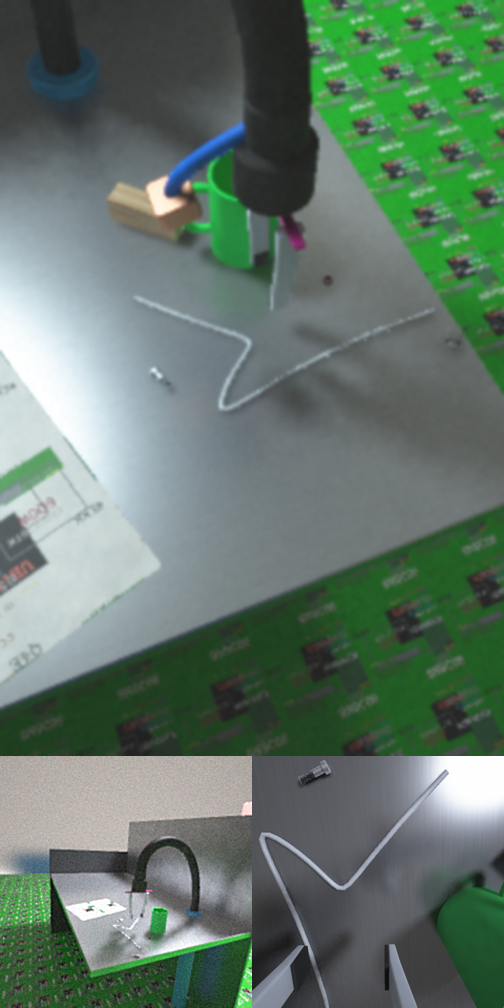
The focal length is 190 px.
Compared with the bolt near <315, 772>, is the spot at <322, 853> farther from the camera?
yes
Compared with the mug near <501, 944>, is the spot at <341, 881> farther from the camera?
yes
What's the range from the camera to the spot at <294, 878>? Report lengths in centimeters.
Close to 17.9 cm.
